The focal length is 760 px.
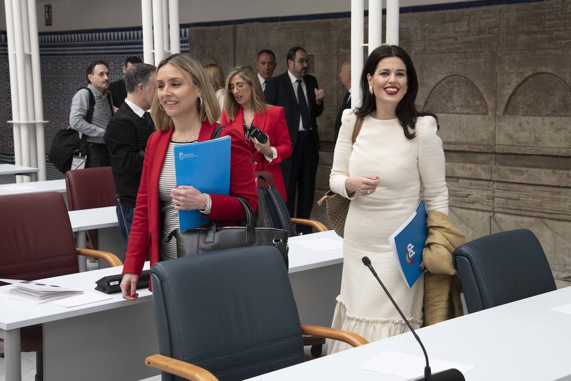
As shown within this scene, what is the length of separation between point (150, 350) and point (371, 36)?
239 cm

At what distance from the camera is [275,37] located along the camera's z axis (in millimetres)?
8511

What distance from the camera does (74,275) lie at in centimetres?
340

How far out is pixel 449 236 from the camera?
2.95 meters

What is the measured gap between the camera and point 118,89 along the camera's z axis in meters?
7.41

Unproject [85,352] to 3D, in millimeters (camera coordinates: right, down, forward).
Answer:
(-809, 655, 3073)

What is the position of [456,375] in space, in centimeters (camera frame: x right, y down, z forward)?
(43, 47, 194)

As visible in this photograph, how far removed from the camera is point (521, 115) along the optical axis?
21.1ft

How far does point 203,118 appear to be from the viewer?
298 centimetres

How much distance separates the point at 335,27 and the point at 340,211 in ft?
16.3

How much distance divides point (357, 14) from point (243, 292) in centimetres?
275

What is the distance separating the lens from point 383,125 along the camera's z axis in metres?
3.05

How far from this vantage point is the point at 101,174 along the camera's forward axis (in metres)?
5.35

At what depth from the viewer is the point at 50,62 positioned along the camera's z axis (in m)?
12.0

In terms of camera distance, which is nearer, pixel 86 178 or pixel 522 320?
pixel 522 320

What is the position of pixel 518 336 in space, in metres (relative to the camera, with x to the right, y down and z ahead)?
(0.73, 0.46, 2.39)

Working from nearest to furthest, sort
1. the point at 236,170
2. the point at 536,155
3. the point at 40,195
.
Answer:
1. the point at 236,170
2. the point at 40,195
3. the point at 536,155

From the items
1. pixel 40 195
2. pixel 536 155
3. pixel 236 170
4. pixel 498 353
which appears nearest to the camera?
pixel 498 353

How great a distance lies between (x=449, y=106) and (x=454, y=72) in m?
0.31

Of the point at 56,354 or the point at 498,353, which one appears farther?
the point at 56,354

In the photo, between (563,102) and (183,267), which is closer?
(183,267)

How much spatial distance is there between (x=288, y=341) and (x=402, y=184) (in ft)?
2.67

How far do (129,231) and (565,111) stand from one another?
3.70m
